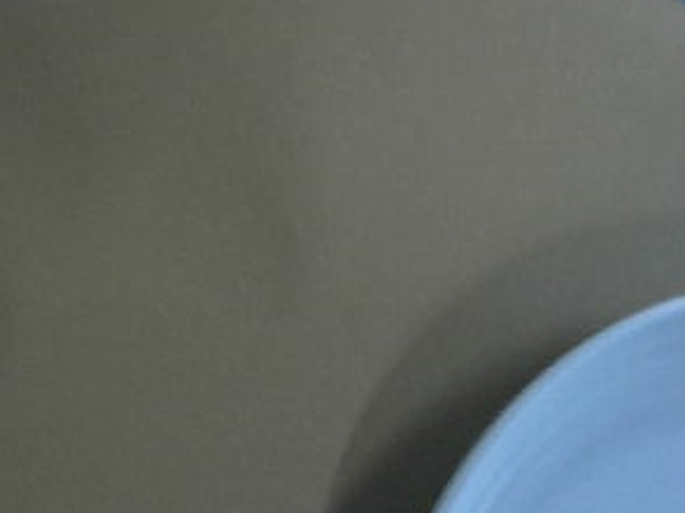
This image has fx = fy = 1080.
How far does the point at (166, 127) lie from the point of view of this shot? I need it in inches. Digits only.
10
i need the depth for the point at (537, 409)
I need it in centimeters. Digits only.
24
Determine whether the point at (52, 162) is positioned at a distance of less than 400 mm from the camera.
yes
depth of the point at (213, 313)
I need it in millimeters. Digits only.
245
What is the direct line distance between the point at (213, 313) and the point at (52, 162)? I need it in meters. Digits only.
0.05
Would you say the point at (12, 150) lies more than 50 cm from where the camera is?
no
